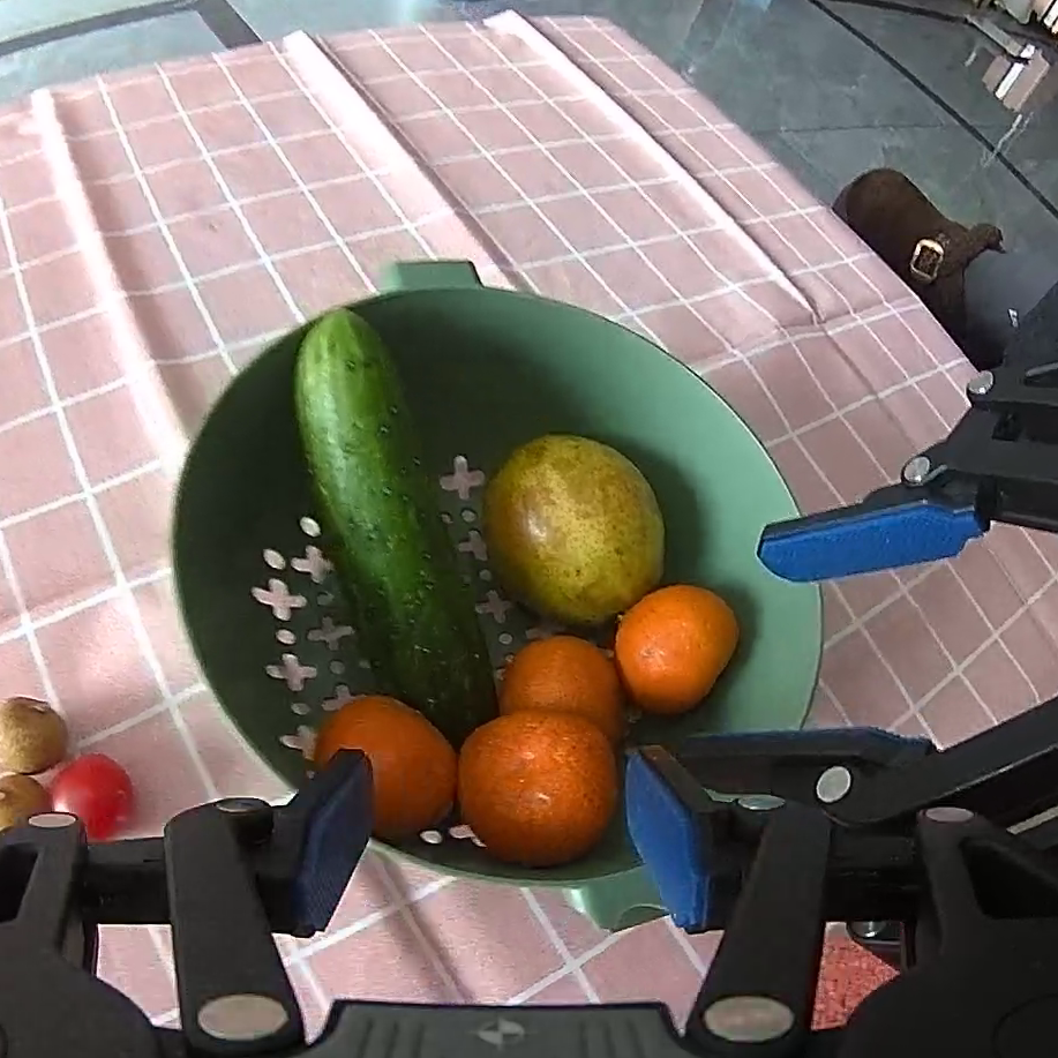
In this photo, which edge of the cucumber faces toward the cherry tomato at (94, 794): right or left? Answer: left
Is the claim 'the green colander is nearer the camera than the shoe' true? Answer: yes
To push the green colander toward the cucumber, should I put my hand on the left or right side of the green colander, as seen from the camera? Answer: right
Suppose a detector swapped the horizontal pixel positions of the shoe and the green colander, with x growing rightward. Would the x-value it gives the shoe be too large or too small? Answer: too small
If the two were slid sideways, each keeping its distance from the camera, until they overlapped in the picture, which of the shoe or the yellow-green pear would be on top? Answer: the yellow-green pear
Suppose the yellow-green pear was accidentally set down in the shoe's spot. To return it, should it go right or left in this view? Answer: left
